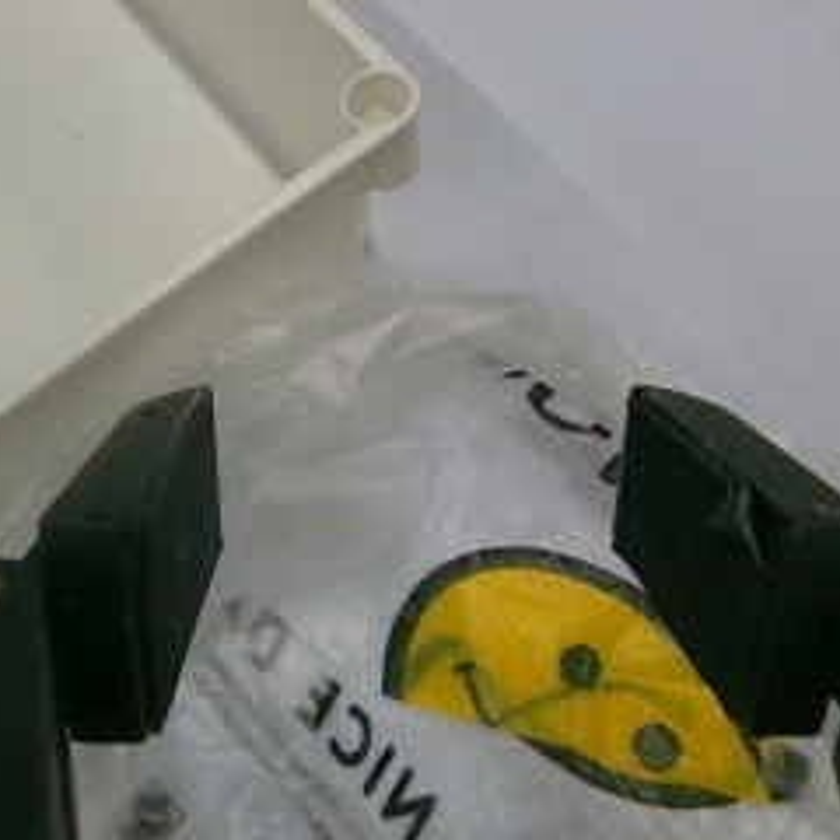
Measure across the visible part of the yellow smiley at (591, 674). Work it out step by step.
True span ≈ 9.9 cm
Endpoints: (411, 595), (753, 746)
Apparent span = √((753 - 411)² + (746 - 595)²) = 374 px
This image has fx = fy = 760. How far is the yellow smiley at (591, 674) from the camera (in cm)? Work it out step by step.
Distance from the camera = focal length · true span / apparent span = 760 · 9.9 / 374 = 20.1 cm
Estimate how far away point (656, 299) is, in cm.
24.2
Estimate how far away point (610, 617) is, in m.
0.213
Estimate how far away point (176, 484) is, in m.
0.085
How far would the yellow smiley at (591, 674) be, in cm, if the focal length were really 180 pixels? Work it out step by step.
Distance from the camera = focal length · true span / apparent span = 180 · 9.9 / 374 = 4.8 cm
